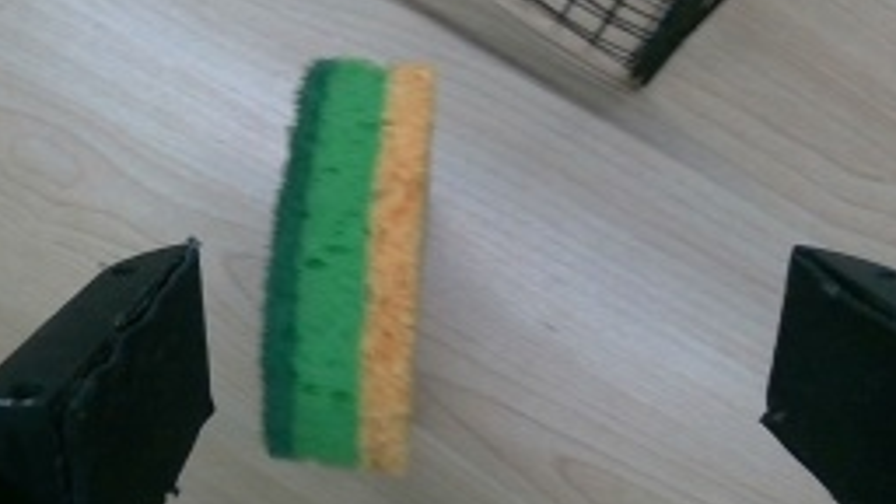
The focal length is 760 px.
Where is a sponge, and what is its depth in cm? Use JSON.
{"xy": [355, 194], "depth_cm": 13.6}
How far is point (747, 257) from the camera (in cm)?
23.9
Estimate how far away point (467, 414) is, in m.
0.229
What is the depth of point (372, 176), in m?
0.137
